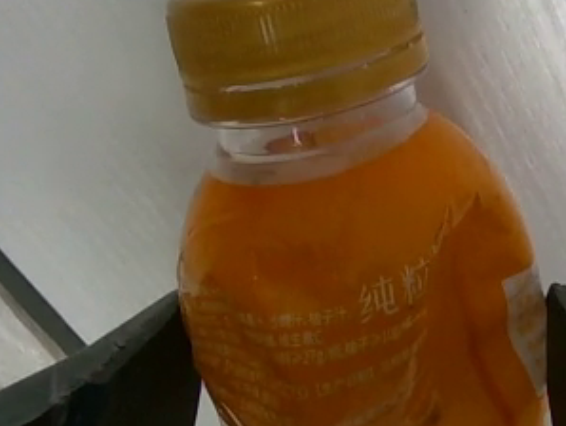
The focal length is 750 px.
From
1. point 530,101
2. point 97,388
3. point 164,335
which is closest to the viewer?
point 97,388

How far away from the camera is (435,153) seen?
122 mm

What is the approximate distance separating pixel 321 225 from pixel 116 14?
0.255 feet

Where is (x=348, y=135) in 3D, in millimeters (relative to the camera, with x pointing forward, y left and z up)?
(119, -10, 12)

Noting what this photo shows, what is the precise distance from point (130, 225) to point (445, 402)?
9.5cm

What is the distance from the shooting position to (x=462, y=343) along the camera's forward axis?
122 millimetres

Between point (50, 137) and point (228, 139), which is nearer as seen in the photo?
point (228, 139)

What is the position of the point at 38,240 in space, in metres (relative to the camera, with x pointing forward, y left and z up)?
(0.193, 0.058, -0.007)

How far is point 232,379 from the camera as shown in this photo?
0.408 feet

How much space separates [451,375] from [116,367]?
5.3 cm

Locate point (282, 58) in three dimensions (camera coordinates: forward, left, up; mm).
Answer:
(112, 0, 23)

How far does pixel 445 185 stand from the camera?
11.9cm

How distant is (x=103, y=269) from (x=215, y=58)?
0.09 metres

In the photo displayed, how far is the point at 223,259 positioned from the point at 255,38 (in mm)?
34

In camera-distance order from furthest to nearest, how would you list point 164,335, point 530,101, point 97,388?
point 530,101, point 164,335, point 97,388

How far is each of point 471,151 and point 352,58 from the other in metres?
0.03

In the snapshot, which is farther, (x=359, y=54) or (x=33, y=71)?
(x=33, y=71)

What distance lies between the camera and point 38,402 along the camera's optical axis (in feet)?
0.31

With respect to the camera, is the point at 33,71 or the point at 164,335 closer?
the point at 164,335

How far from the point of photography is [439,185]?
119 mm

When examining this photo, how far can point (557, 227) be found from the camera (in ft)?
0.57

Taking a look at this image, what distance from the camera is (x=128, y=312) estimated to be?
200 millimetres

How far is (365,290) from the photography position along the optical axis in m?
0.11
